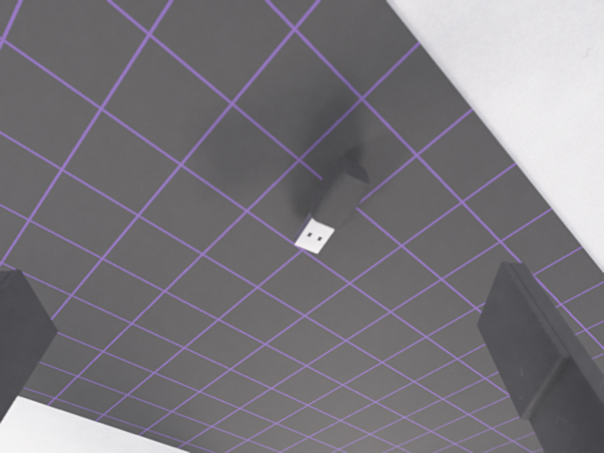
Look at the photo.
Query: Pixel (186,346) farther than the plug near (332,203) by?
Result: 2.2 in
Query: Compute the norm of the vector from the plug near (332,203) to pixel (411,208).
Result: 1.2 in
Query: How far into the scene is pixel (411,208), counting from the camera?
Result: 4.9 in
Query: From where this photo was taken, how far away is pixel (25,405)?
Result: 7.4 in
Query: From this vantage point, how far off is pixel (394,25)?
Result: 3.6 in
Query: need distance pixel (394,25) to pixel (173,67)
Result: 2.2 in
Query: Could you tell me how far apart pixel (437,273) and pixel (25,405) really are?
Result: 8.0 in
Query: Which is at less depth: pixel (437,273) or pixel (72,29)?
Result: Pixel (72,29)
